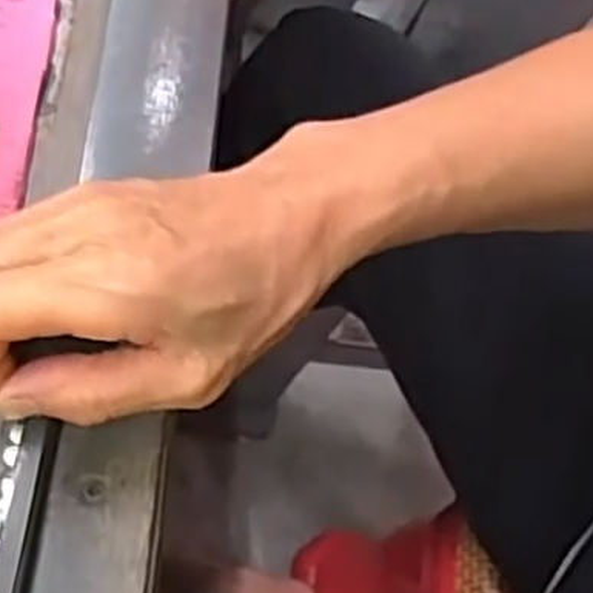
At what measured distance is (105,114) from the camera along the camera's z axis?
0.393 m

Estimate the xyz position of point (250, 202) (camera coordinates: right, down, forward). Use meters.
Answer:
(-0.014, -0.029, 0.311)

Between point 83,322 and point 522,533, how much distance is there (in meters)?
0.366

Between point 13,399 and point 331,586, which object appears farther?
point 331,586

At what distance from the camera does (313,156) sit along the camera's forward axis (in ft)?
1.083

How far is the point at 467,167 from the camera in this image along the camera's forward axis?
335mm

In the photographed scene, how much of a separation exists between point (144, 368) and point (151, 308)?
2.7 cm

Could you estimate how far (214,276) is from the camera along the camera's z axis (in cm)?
28.9

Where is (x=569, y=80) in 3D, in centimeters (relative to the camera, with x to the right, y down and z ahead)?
(9.3, -7.5, 36.0)

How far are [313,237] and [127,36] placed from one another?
151 mm

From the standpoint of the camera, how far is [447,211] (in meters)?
0.336

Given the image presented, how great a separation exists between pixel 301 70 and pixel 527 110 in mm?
309

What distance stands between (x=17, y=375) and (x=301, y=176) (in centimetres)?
10.7

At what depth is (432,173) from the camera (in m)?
0.332

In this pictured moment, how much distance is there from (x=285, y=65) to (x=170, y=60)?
0.243 m

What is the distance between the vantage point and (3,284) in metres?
0.275

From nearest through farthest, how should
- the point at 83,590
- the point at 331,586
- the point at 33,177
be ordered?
the point at 83,590 → the point at 33,177 → the point at 331,586

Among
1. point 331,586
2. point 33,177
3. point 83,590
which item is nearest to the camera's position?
point 83,590

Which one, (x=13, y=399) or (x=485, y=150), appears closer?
(x=13, y=399)

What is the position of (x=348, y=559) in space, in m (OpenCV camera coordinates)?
(0.046, 0.243, 0.983)

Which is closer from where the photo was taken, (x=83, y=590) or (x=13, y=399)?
(x=13, y=399)

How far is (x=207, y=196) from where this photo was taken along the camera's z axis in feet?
1.017

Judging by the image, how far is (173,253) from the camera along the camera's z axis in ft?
0.933
